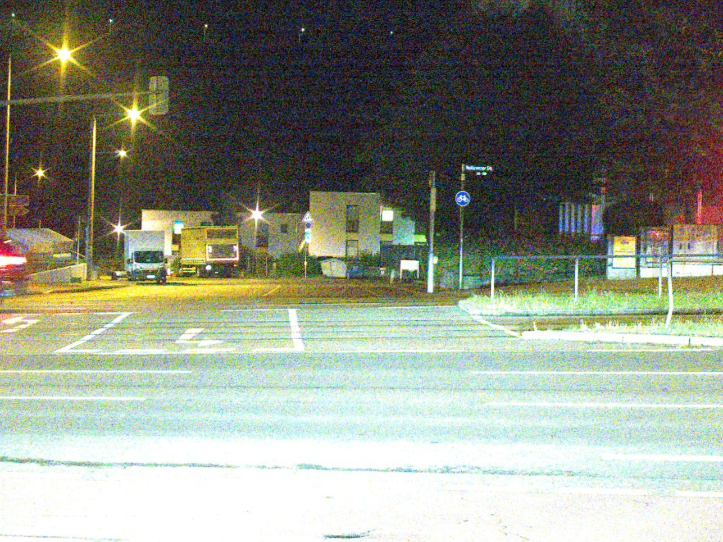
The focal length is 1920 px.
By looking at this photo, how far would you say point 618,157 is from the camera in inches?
2477

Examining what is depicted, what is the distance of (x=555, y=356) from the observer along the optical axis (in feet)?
74.2

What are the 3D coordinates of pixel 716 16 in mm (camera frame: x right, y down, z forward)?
(9926, -7080, 53553)

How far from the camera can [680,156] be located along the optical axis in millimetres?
51403

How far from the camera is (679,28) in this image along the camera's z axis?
51406 millimetres

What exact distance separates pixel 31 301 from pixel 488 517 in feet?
90.2

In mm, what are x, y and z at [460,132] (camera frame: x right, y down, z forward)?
(3028, -4199, 58665)

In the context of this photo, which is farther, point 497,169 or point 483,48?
point 483,48

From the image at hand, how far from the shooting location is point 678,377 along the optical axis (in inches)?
787

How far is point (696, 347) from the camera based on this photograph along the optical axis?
23.7m

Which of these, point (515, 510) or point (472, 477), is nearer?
point (515, 510)

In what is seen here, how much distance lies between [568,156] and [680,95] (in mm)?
7613

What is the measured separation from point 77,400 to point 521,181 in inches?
1684

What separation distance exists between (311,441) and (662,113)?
38.2m

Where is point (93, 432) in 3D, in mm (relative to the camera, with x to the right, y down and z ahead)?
(-2022, 1212, 14587)

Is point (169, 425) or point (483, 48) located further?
point (483, 48)

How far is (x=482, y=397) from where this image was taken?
17957 mm

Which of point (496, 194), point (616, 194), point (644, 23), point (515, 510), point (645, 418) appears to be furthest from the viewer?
point (616, 194)

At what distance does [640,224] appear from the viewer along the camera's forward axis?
6118 centimetres

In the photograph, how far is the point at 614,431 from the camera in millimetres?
15359

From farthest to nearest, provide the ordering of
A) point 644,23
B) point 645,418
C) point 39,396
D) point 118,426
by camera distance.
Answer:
point 644,23 → point 39,396 → point 645,418 → point 118,426

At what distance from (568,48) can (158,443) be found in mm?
46594

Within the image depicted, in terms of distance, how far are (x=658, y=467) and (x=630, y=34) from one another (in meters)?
41.5
